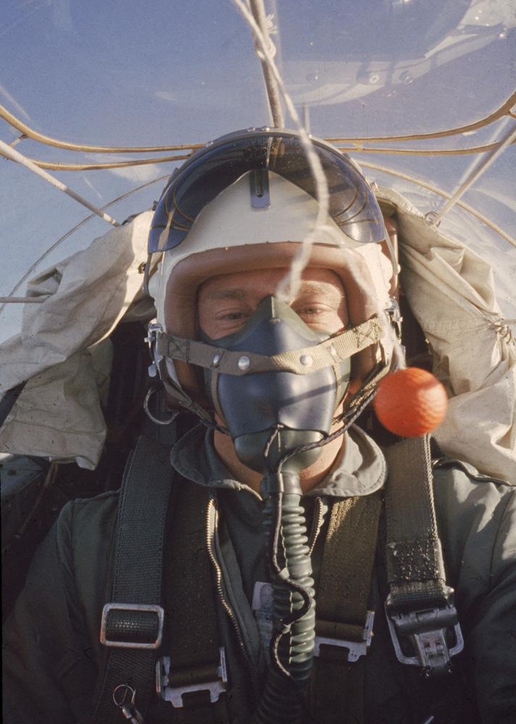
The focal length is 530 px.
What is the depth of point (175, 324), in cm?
61.9
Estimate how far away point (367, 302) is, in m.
0.603
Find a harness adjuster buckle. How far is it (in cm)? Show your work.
Location: (427, 636)
Edges: (385, 612), (458, 653)
Apparent size = sqrt((458 - 385)^2 + (653 - 612)^2) = 84 px
Real size ≈ 7.6 cm
Distance = focal length * real size / apparent size = 530 * 7.6 / 84 = 48.0 cm
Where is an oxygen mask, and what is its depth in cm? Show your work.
Location: (277, 392)
Edges: (272, 296), (283, 471)
Apparent size = sqrt((283 - 272)^2 + (471 - 296)^2) = 175 px
Real size ≈ 17.2 cm
Distance = focal length * real size / apparent size = 530 * 17.2 / 175 = 52.1 cm
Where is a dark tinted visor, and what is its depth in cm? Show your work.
Location: (270, 158)
Edges: (166, 189), (366, 182)
Apparent size = sqrt((366 - 166)^2 + (189 - 182)^2) = 200 px
Real size ≈ 22.9 cm
Distance = focal length * real size / apparent size = 530 * 22.9 / 200 = 60.7 cm
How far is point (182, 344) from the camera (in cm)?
60.1
